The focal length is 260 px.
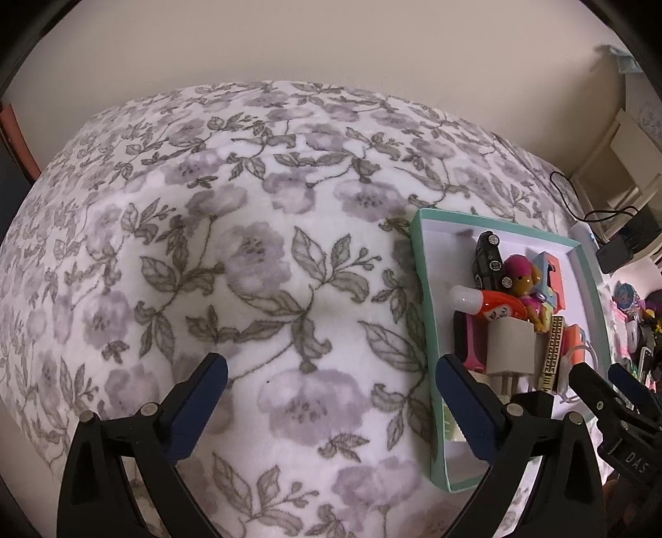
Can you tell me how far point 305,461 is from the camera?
14.7 centimetres

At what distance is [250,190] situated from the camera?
23.8 cm

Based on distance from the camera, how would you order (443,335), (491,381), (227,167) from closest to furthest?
(491,381) → (443,335) → (227,167)

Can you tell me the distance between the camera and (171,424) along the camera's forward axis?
6.0cm

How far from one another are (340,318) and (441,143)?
0.30 meters

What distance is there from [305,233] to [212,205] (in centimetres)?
10.1

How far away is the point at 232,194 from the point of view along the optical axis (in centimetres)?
23.4

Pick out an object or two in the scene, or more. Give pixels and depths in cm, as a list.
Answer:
- flower-print blanket (257,231): 21.8 cm

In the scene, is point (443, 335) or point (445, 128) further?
point (445, 128)

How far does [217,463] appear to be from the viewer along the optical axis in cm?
13.8

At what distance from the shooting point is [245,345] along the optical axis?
0.18m

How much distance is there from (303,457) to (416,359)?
4.43 inches

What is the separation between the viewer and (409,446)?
0.16 metres

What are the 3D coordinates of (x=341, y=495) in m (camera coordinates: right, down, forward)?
(0.008, 0.151, 0.137)

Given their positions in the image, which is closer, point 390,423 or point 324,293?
point 390,423

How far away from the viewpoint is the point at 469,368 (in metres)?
0.17

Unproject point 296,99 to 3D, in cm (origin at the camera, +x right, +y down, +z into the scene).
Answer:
(-5.5, -29.7, 32.8)

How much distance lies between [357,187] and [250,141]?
0.492 feet
